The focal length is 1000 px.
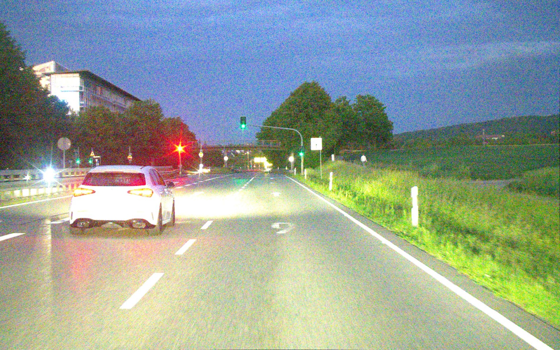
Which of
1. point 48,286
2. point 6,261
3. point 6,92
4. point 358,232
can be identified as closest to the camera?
point 48,286

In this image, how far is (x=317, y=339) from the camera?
8620 mm

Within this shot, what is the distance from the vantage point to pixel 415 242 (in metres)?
19.0

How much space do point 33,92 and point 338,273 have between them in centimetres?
6403

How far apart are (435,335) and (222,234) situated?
1244 centimetres

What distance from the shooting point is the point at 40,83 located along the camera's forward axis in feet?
239

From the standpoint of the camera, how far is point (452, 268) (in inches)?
574

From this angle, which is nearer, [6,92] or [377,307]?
[377,307]

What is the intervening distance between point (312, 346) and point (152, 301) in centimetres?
299

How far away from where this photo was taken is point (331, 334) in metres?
9.02

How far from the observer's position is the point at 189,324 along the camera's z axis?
30.8 ft

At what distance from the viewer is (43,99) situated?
74073 millimetres

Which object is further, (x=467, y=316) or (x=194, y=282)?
(x=194, y=282)

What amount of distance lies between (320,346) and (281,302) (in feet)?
8.17

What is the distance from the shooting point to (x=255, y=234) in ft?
68.7

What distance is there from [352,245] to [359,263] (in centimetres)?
327

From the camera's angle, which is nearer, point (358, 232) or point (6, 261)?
point (6, 261)

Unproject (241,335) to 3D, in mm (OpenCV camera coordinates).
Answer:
(-318, 1432, 8784)

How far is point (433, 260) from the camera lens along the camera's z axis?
1557 centimetres

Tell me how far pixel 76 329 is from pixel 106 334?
33cm

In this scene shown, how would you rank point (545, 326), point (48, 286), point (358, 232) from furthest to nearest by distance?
point (358, 232)
point (48, 286)
point (545, 326)

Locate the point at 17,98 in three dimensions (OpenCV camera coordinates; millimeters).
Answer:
(-19129, -5311, 73242)

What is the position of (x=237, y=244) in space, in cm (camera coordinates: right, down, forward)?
(-75, 134, 1851)
